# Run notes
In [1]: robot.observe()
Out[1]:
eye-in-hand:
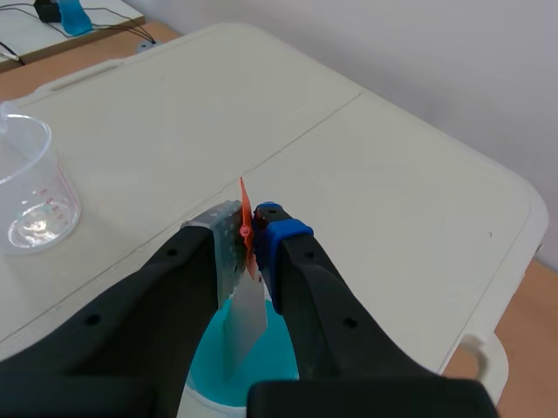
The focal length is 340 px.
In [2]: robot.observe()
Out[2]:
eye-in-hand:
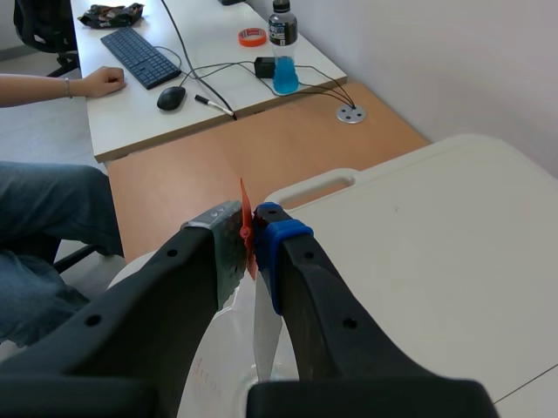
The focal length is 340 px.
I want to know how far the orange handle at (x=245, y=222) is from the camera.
12.5 cm

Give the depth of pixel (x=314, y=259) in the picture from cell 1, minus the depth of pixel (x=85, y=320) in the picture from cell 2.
2.6 cm

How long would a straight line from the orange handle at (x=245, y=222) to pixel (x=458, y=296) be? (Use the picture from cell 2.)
28.8 cm

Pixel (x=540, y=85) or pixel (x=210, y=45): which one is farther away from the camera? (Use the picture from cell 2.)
Pixel (x=210, y=45)

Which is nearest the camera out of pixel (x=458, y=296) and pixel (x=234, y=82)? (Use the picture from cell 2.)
Pixel (x=458, y=296)

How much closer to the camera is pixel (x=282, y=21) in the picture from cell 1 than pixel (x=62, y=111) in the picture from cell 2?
144.4 cm

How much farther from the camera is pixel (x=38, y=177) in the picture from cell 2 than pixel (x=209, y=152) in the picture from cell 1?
58.1 cm

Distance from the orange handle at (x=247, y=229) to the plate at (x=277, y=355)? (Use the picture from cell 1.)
15.4 cm

